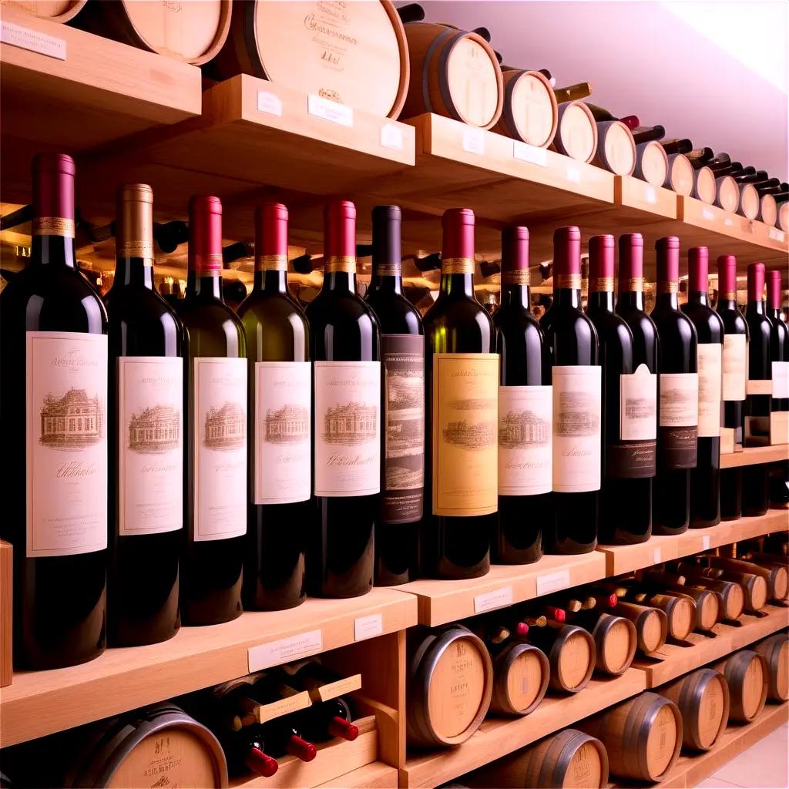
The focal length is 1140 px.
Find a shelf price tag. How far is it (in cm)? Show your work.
Pixel: (285, 650)
Opposite edges: (247, 661), (323, 638)
Apparent size = √((323 − 247)² + (661 − 638)²) = 79 px
Actual size ≈ 5.5 cm
Distance = focal length × actual size ÷ apparent size = 1140 × 5.5 ÷ 79 = 79.4 cm
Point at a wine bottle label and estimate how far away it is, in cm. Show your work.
Pixel: (65, 441)
Opposite edges: (65, 331), (65, 555)
Apparent size = 555 − 331 = 224 px
Actual size ≈ 13.8 cm
Distance = focal length × actual size ÷ apparent size = 1140 × 13.8 ÷ 224 = 70.2 cm
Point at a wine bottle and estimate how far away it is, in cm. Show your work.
Pixel: (143, 436)
Opposite edges: (137, 184), (146, 642)
Apparent size = √((146 − 137)² + (642 − 184)²) = 458 px
Actual size ≈ 30.0 cm
Distance = focal length × actual size ÷ apparent size = 1140 × 30.0 ÷ 458 = 74.7 cm
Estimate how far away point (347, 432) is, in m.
0.841
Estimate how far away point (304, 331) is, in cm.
82.2
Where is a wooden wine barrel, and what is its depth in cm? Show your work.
Pixel: (448, 686)
Opposite edges: (438, 745), (455, 625)
Apparent size = √((455 − 438)² + (745 − 625)²) = 121 px
Actual size ≈ 9.8 cm
Distance = focal length × actual size ÷ apparent size = 1140 × 9.8 ÷ 121 = 92.3 cm
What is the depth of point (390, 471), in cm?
88.3
